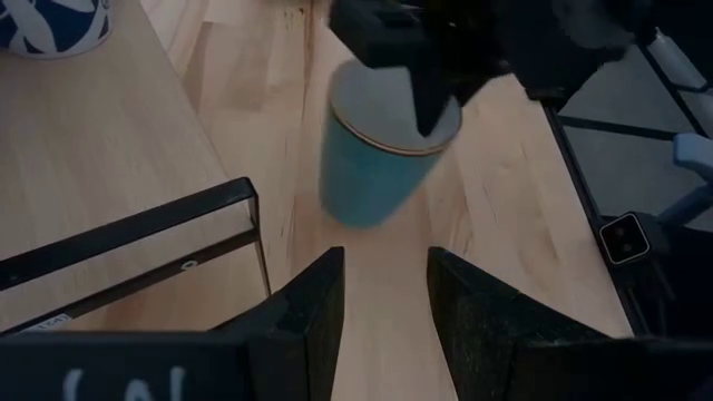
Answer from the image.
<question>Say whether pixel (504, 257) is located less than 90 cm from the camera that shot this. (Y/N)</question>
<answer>Y</answer>
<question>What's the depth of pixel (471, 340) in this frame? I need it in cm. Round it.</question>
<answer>8 cm</answer>
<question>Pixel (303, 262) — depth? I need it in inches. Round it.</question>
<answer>13 in</answer>
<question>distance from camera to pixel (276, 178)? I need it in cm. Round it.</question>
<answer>37 cm</answer>
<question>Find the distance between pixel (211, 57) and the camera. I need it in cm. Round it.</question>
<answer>44 cm</answer>
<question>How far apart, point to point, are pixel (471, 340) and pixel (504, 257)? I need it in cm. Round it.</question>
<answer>32 cm</answer>
